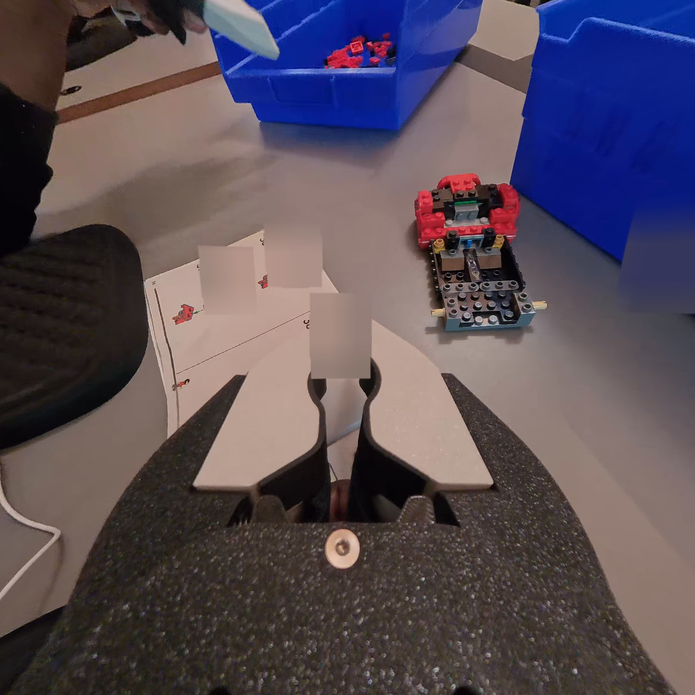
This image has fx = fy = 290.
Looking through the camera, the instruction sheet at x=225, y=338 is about 7.8 inches away.
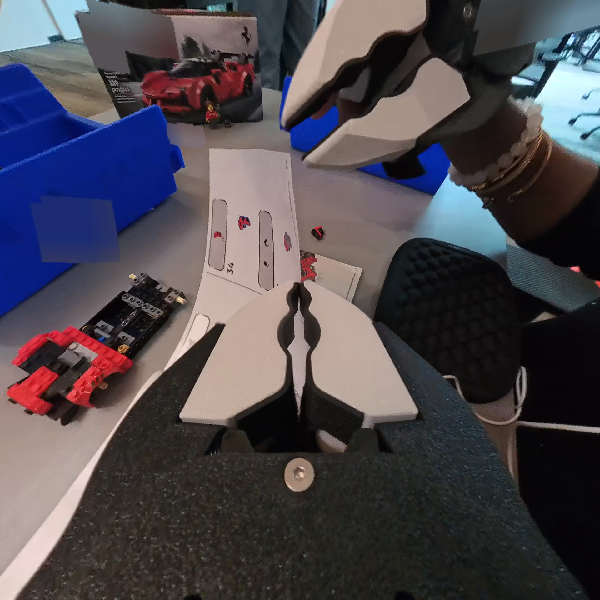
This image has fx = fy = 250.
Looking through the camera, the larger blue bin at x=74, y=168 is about 8.9 inches away.
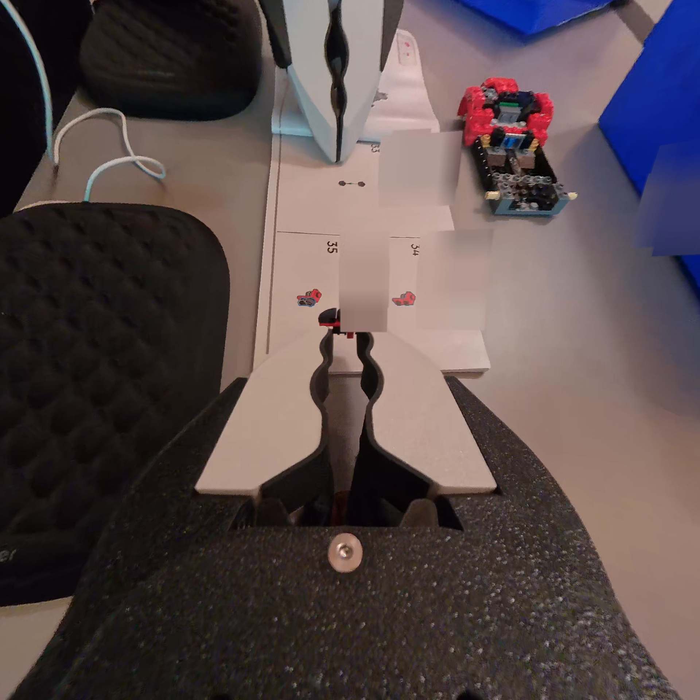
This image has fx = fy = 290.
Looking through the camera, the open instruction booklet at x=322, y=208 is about 7.8 inches away.
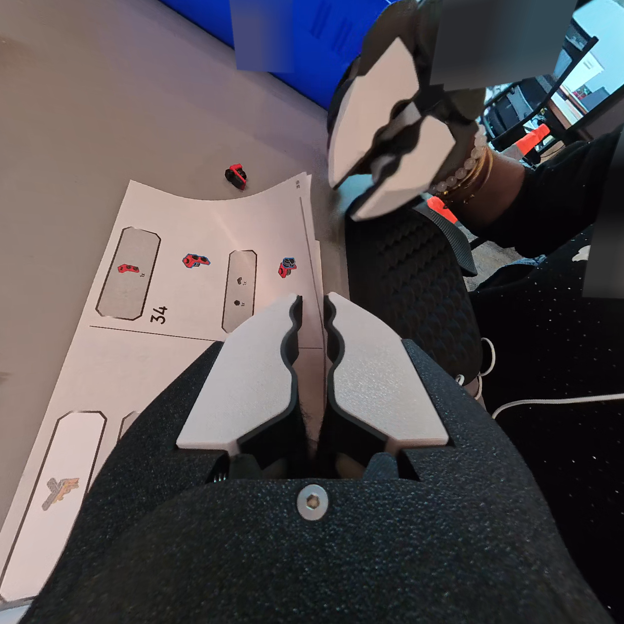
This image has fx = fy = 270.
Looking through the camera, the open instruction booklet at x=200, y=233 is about 6.7 inches away.
